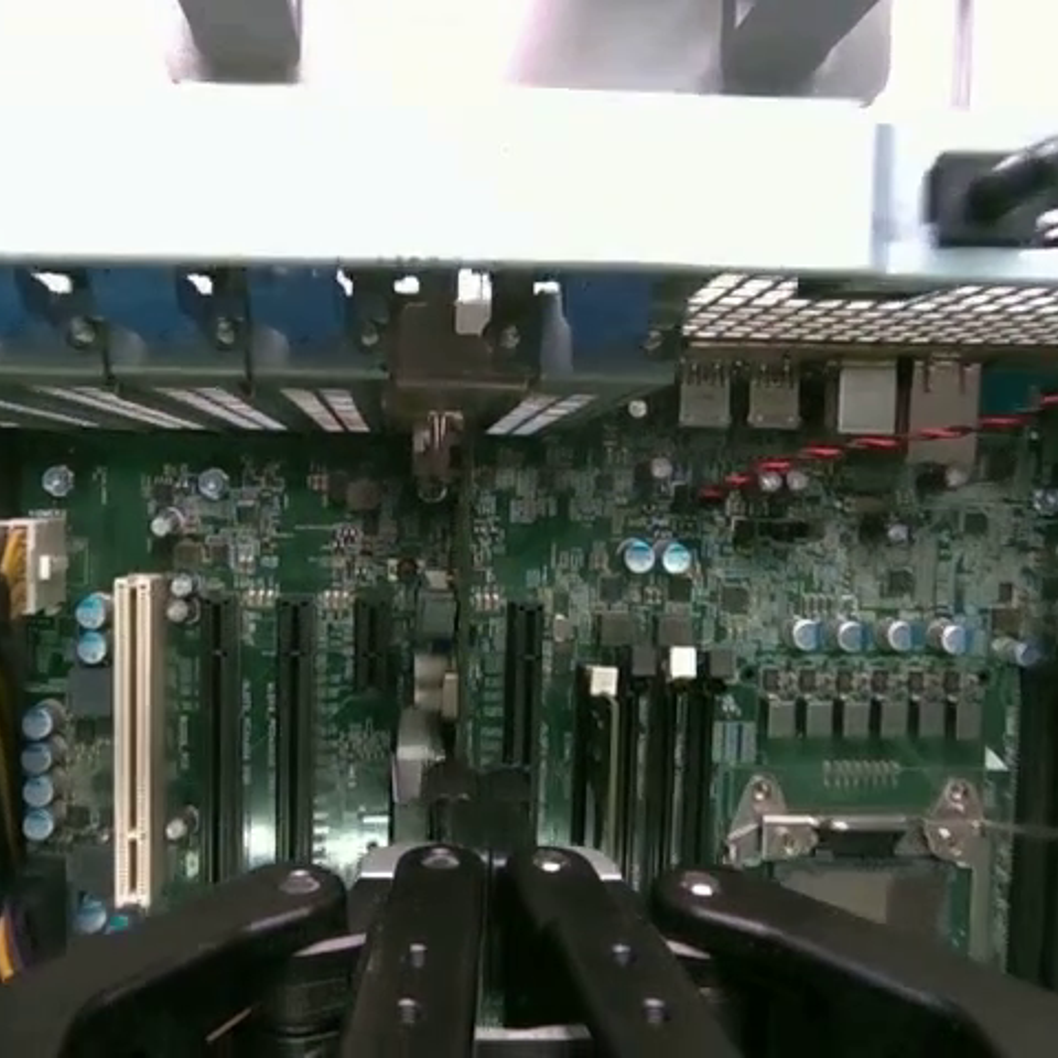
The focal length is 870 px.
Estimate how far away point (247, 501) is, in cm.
23.4
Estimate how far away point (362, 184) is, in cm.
8.3
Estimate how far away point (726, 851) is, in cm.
23.9
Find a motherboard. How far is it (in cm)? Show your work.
Position in the image: (743, 649)
Edge pixels: (30, 659), (1020, 685)
Apparent size = √((1020 − 30)² + (685 − 659)²) = 990 px
Physical size ≈ 27.4 cm
Depth = focal length × physical size / apparent size = 870 × 27.4 / 990 = 24.1 cm
